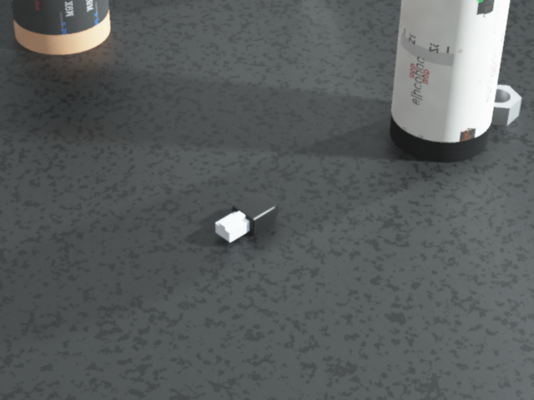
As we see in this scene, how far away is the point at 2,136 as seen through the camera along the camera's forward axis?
74.9 centimetres

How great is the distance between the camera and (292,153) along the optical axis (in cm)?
74.0

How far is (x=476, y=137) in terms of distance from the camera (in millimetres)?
732

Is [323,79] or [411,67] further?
[323,79]

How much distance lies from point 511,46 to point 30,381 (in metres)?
0.424

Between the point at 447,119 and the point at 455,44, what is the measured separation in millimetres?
50

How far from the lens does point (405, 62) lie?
28.01 inches

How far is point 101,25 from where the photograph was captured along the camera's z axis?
2.729ft

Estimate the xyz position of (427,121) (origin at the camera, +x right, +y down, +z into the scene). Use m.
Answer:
(0.094, -0.046, 0.720)

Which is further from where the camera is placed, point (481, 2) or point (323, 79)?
point (323, 79)

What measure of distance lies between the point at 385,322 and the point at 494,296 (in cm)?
6.2

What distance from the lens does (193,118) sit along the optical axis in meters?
0.768

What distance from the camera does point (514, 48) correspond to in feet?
2.759

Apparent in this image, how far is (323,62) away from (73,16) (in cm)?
16.8

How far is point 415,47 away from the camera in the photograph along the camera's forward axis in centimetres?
69.8

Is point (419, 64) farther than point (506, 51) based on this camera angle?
No

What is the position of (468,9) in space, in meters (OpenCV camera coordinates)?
(0.110, -0.104, 0.672)
